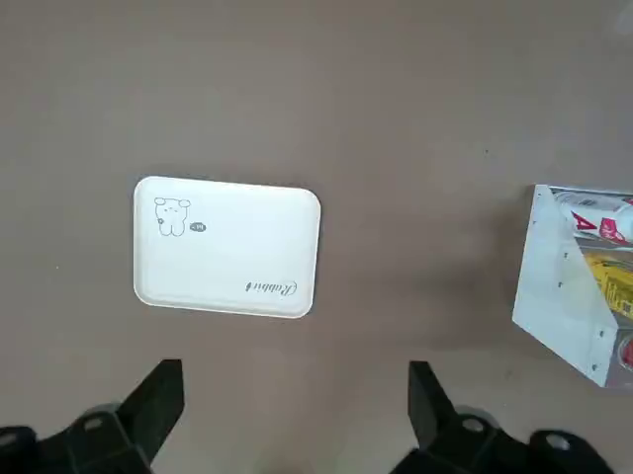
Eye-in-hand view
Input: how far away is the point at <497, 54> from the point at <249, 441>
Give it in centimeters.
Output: 79.0
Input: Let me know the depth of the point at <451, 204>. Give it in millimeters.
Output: 634
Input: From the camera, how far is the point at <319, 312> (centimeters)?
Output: 66.8
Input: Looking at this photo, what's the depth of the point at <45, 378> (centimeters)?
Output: 69.6
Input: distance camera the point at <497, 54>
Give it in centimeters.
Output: 59.4
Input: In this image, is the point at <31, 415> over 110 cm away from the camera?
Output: No
